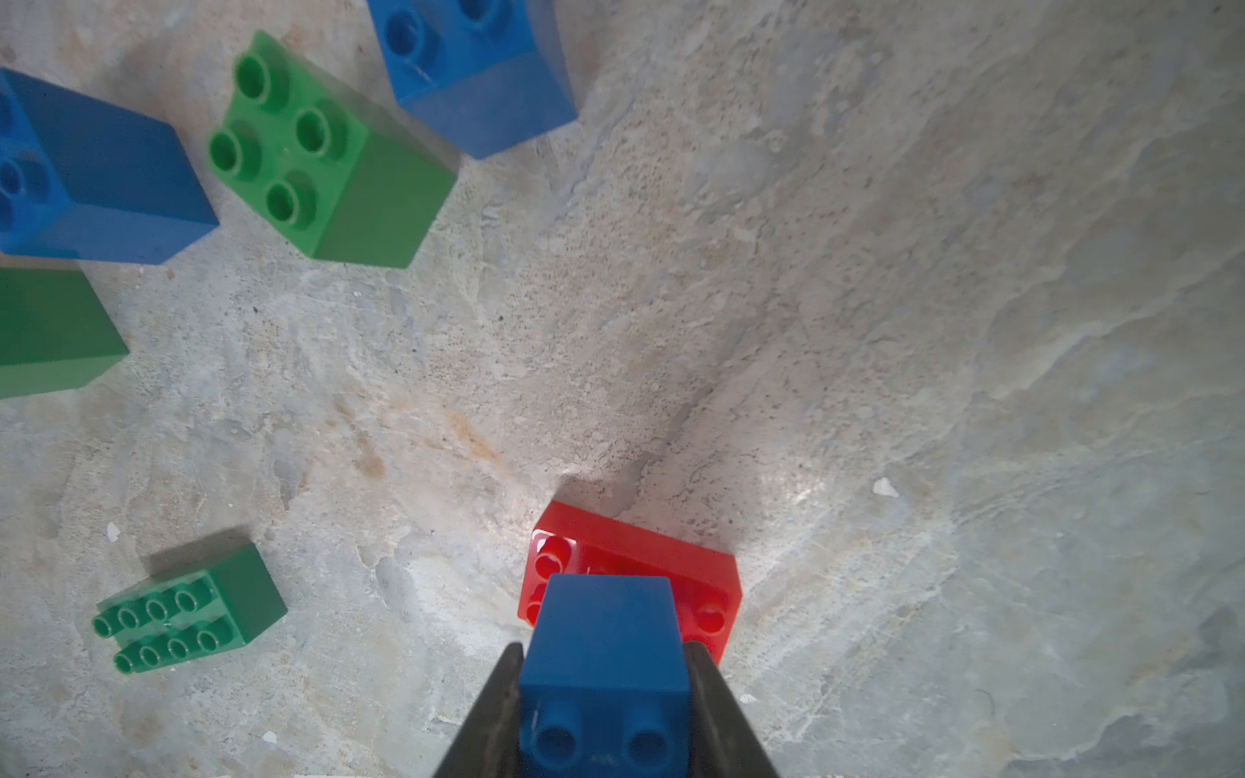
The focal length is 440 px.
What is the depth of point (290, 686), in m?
0.191
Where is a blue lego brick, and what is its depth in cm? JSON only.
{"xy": [101, 192], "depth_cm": 11.7}
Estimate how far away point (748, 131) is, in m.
0.114
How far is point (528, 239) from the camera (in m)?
0.130
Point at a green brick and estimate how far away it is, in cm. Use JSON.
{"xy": [179, 620], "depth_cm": 16.7}
